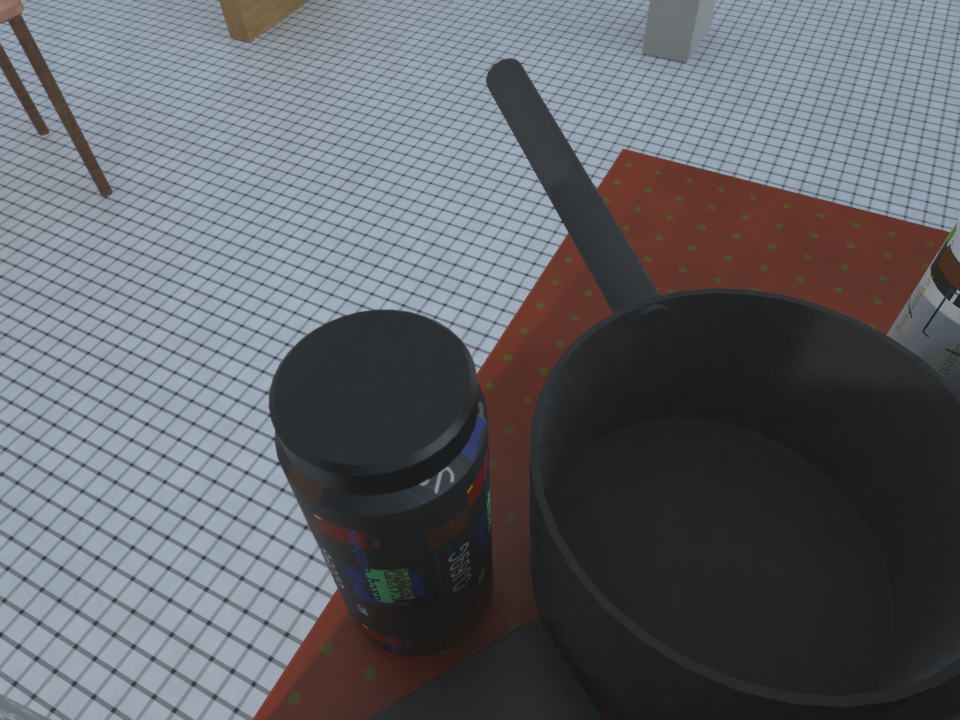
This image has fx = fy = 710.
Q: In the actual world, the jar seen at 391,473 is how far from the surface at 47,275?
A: 65.7 inches
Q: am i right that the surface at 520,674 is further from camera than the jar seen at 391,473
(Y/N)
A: Y
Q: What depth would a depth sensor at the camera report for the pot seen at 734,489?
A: 13.8 inches
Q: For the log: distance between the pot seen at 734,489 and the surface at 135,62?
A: 93.1 inches
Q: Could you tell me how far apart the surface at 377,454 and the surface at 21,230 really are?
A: 72.3 inches
